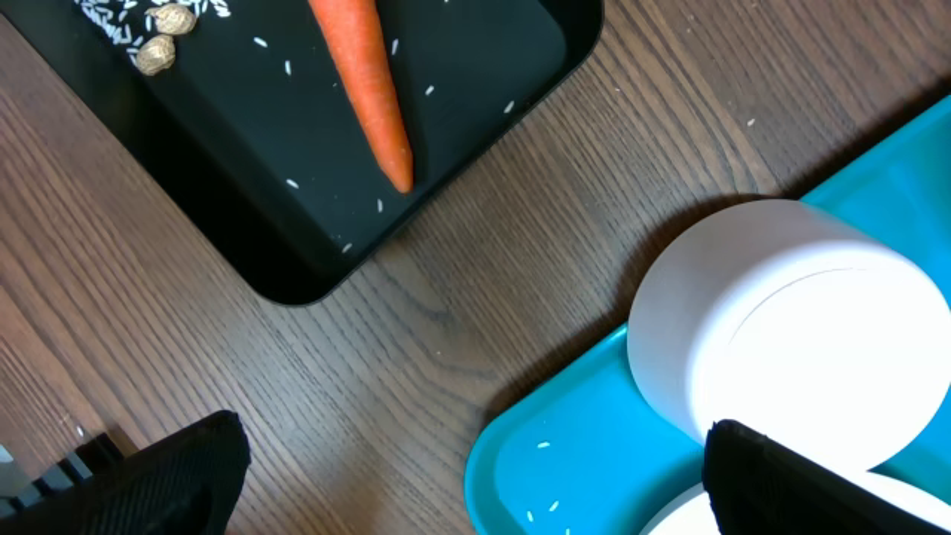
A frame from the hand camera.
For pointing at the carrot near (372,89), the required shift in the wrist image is up.
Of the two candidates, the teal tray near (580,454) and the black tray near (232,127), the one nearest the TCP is the teal tray.
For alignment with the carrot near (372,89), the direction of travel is left.
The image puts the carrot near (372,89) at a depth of twenty-one centimetres.
